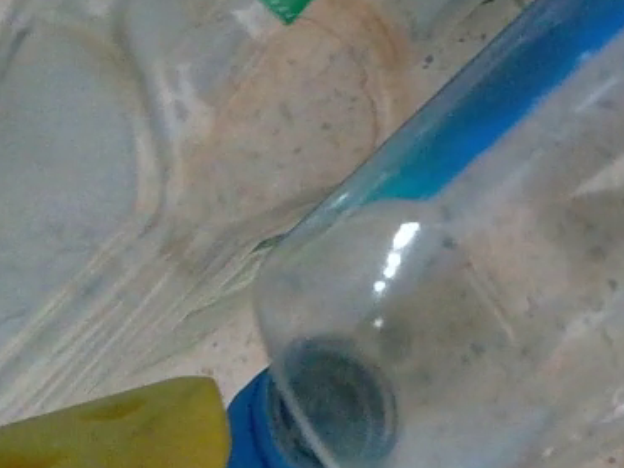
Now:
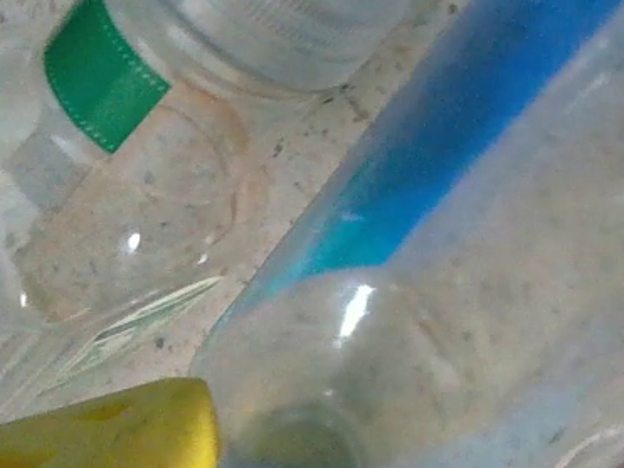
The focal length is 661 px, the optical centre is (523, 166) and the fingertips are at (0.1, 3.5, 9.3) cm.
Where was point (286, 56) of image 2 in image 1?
out of view
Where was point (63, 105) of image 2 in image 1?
out of view
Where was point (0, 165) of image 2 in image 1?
[168, 47]
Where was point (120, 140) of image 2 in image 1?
[301, 6]
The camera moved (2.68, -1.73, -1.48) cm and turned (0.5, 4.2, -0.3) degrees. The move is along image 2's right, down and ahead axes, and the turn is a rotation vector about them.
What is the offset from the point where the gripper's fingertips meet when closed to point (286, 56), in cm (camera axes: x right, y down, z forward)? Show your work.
In image 1: out of view, so can't triangulate
Depth ≈ 10.4 cm
Right of the camera = (x - centre x) * depth / focal length = (286 - 523) * 10.4 / 661 = -3.7 cm
Down from the camera = (y - centre y) * depth / focal length = (56 - 166) * 10.4 / 661 = -1.7 cm
Offset = (right, down, depth) - fingertips = (-3.7, -1.7, 10.4) - (0.1, 3.5, 9.3) = (-3.8, -5.2, 1.1) cm
Would closing now pinch that exact spot? no
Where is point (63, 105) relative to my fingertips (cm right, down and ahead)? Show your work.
In image 1: out of view, so can't triangulate
Depth ≈ 10.3 cm
Right of the camera = (x - centre x) * depth / focal length = (63 - 523) * 10.3 / 661 = -7.2 cm
Down from the camera = (y - centre y) * depth / focal length = (105 - 166) * 10.3 / 661 = -1.0 cm
Offset = (right, down, depth) - fingertips = (-7.2, -1.0, 10.3) - (0.1, 3.5, 9.3) = (-7.3, -4.5, 1.0) cm
Would closing now pinch that exact spot? no
